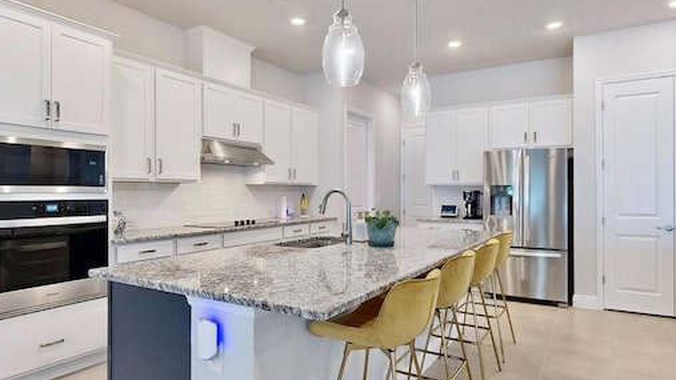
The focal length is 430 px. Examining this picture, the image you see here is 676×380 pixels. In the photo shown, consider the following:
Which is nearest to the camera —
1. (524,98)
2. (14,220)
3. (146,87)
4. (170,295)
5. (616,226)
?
(170,295)

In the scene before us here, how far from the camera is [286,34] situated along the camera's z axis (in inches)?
172

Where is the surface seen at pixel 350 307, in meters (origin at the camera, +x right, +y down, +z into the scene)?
(0.04, 0.37, 1.34)

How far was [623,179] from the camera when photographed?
4.20 meters

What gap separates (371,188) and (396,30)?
264cm

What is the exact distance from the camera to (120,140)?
11.1ft

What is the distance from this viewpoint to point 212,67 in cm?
431

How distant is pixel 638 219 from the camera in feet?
13.5

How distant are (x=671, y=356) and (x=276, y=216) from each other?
4084mm

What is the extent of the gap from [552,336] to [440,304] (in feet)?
6.63

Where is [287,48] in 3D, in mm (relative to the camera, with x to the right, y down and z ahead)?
(-561, -1582, 4817)

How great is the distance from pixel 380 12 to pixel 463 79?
2.41 metres

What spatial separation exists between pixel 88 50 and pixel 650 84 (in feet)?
16.0

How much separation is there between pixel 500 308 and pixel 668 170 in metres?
2.10

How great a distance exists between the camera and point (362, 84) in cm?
611

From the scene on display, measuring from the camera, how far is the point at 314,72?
226 inches

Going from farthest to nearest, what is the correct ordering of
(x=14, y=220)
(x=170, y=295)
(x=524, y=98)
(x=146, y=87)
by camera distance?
(x=524, y=98) > (x=146, y=87) > (x=14, y=220) > (x=170, y=295)

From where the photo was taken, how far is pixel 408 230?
3.59m

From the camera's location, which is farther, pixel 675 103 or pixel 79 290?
pixel 675 103

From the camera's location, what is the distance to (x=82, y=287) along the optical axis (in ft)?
9.66

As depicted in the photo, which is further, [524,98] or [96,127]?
[524,98]

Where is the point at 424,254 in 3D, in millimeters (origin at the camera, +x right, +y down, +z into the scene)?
(475, 349, 2321)

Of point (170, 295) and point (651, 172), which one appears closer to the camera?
point (170, 295)
